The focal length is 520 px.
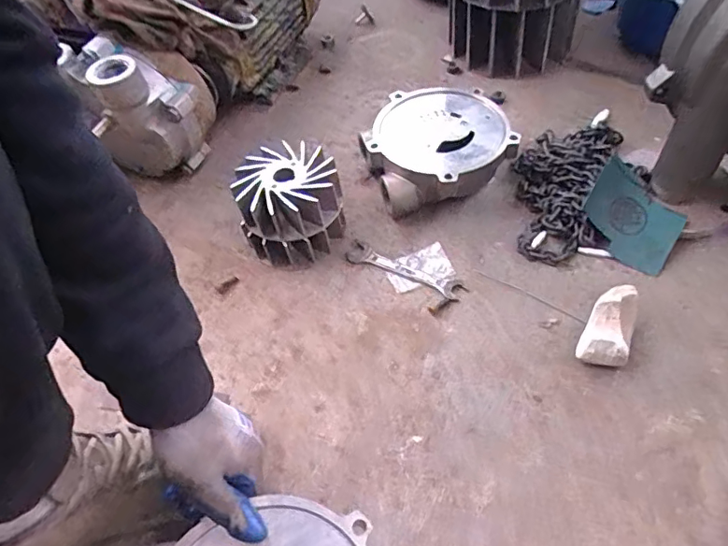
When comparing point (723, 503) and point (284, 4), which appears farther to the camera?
point (284, 4)

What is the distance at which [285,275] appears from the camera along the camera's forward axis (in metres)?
0.721

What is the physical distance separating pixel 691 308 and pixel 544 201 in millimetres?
231

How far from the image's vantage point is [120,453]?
51.9 centimetres

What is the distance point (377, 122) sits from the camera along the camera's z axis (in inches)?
30.31

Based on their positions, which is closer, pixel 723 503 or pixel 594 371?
pixel 723 503

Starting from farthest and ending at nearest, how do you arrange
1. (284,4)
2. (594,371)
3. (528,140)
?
(284,4) → (528,140) → (594,371)

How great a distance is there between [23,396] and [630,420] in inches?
21.66

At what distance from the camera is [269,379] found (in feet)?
2.094

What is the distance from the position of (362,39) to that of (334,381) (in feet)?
2.371

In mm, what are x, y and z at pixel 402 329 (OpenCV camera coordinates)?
(48, 70, 644)

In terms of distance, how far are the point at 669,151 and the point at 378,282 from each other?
1.424 ft

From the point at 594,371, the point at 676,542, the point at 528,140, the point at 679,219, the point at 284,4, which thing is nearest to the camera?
the point at 676,542

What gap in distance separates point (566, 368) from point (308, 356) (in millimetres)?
306

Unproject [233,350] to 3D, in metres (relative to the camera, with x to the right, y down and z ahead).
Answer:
(-0.161, 0.096, 0.667)

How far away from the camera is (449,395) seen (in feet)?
1.929

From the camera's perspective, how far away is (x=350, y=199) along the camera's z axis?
2.616 feet

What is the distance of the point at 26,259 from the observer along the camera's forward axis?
0.301 metres

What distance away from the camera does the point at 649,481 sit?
51.5cm

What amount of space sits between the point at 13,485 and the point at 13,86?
29.6 centimetres

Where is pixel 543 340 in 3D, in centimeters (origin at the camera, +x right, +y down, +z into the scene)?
(21.7, 8.2, 61.5)

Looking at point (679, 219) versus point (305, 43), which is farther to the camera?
point (305, 43)

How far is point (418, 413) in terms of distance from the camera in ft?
1.905
